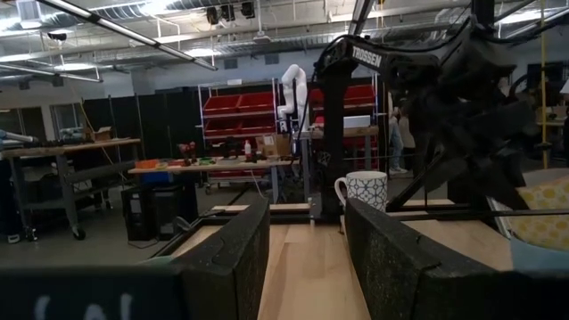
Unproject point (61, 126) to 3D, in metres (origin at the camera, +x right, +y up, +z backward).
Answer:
(-3.621, 0.552, -4.685)

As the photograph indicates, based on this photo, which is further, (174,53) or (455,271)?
(174,53)

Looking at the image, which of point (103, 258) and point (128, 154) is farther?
point (128, 154)

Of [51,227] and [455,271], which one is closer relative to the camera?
[455,271]

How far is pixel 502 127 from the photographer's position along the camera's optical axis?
36.0 cm

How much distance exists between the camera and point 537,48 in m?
4.613

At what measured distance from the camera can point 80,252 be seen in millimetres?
2653

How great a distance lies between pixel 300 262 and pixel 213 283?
550 millimetres

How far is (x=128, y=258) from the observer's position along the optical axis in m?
2.469

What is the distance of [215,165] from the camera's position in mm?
2760

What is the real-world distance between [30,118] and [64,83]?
0.776 m

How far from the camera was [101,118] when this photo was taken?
4464 millimetres

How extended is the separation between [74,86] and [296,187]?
4494 mm

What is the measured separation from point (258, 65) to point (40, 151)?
3364 mm

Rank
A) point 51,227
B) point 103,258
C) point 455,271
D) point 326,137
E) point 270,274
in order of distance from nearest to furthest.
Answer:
point 455,271, point 270,274, point 326,137, point 103,258, point 51,227

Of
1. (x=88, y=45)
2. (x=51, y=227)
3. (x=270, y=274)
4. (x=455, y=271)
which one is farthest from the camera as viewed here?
(x=88, y=45)

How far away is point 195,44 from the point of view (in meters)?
4.893

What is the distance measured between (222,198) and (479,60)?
3461 mm

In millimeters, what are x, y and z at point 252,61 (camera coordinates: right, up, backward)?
(-555, 1742, -5100)

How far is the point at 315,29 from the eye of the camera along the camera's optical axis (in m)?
4.838

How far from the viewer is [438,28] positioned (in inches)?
181.65

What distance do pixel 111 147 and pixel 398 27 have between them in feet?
14.817

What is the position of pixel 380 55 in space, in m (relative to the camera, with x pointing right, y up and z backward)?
(0.170, 0.185, -0.511)
